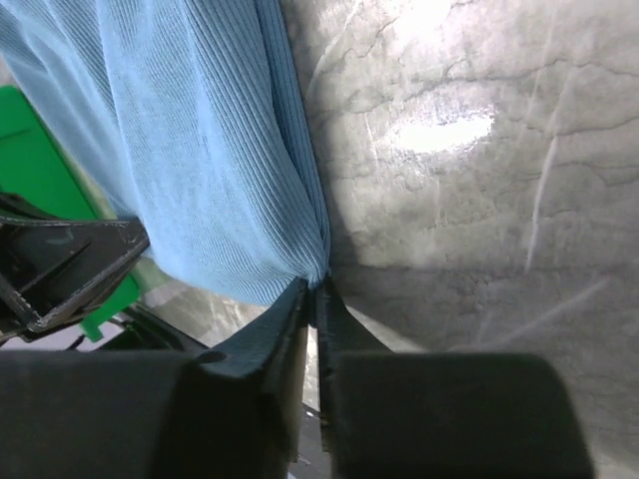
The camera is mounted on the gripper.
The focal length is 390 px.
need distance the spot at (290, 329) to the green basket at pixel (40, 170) It's about 34.6 cm.
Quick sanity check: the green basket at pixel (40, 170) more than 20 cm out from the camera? Yep.
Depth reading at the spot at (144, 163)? Approximately 15.9 cm.
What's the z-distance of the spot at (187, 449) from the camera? Close to 4.3 cm.
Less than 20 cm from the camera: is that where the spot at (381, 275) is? Yep.
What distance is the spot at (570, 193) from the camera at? That's 7.4 cm.
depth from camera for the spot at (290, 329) About 9.9 cm from the camera.
